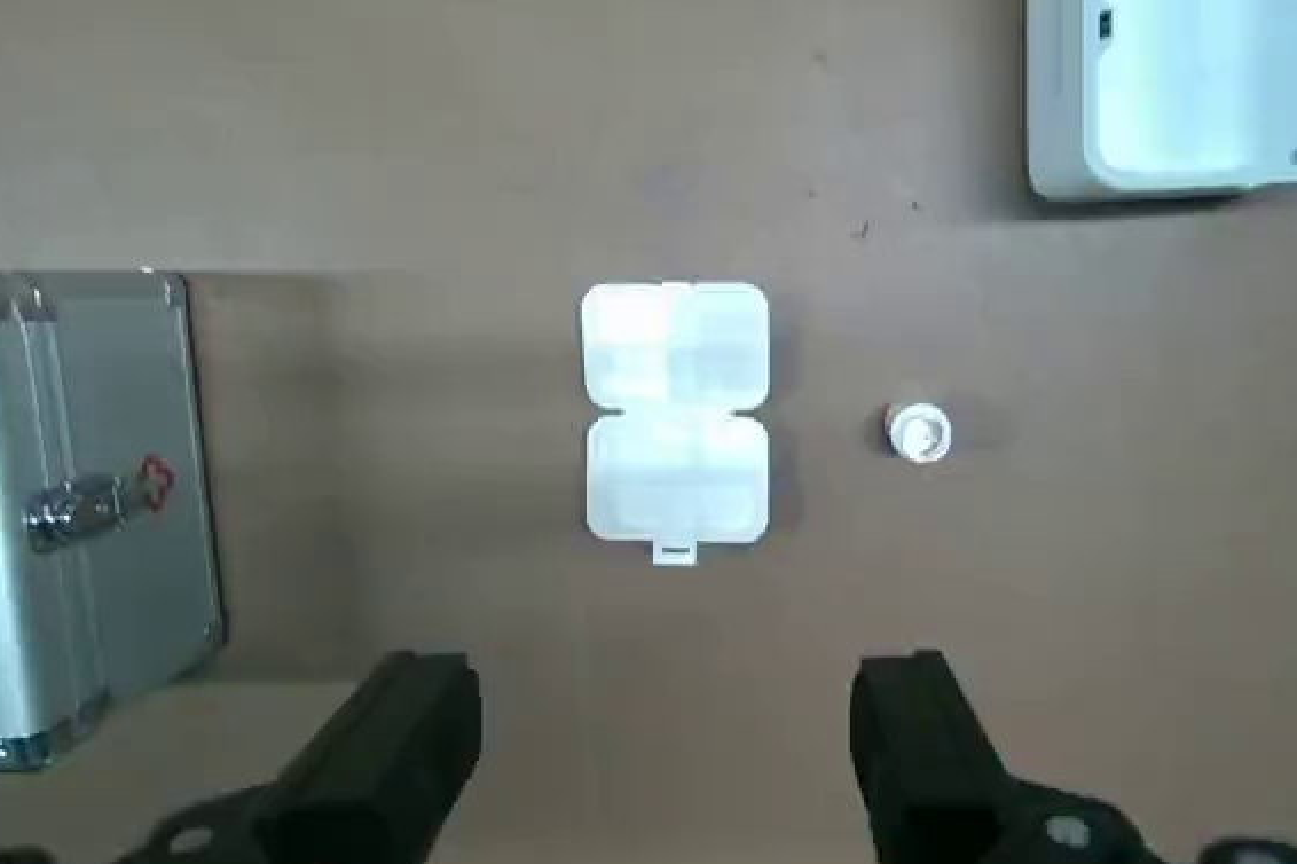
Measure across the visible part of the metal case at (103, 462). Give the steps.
True size ≈ 23.8 cm
Endpoints: (103, 276), (103, 713)
Apparent size = 713 - 276 = 437 px
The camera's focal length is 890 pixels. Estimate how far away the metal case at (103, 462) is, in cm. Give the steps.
Depth = focal length × true size / apparent size = 890 × 23.8 / 437 = 48.5 cm
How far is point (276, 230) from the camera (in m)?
0.546
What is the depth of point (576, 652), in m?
0.573
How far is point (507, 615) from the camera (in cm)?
57.3
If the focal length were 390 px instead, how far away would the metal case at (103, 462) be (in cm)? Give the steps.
Depth = focal length × true size / apparent size = 390 × 23.8 / 437 = 21.2 cm
